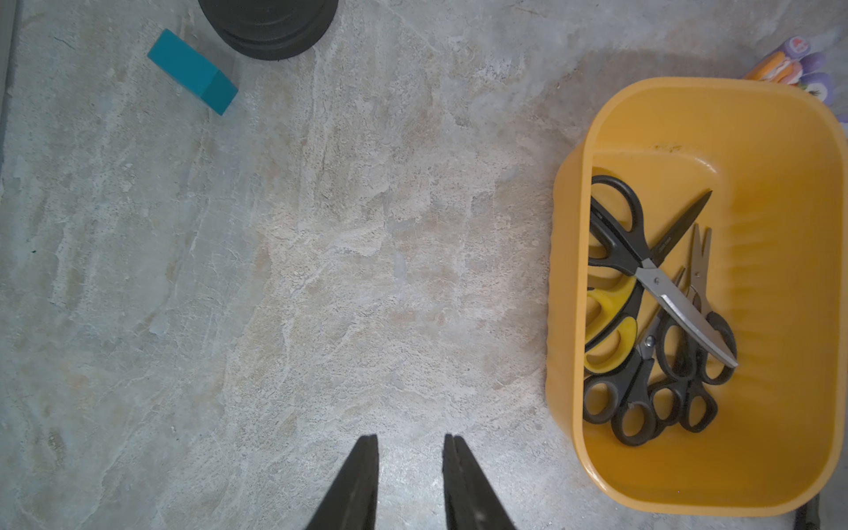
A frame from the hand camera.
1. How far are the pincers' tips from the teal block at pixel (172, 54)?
29.1 centimetres
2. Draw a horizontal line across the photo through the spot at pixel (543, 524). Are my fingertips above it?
yes
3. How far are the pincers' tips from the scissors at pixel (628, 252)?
21.9 centimetres
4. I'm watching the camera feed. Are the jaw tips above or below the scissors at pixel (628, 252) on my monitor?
below
